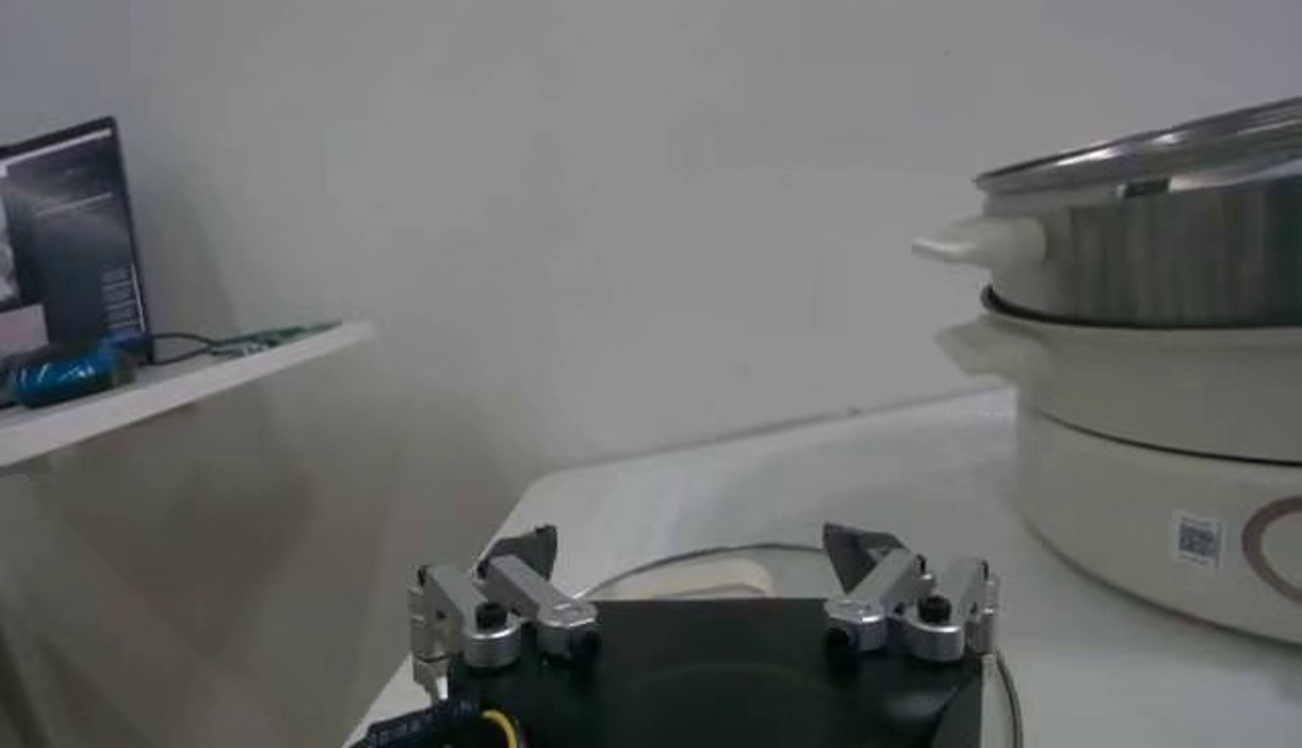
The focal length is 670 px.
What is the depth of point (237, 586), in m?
0.85
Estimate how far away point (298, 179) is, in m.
0.71
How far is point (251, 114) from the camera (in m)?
0.70
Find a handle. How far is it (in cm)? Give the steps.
Pixel: (987, 242)
Opposite edges: (912, 243), (1044, 243)
Span in pixels = 1044 - 912 = 132 px
True span ≈ 6.7 cm
Depth = focal length * true span / span in pixels = 670 * 6.7 / 132 = 34.0 cm
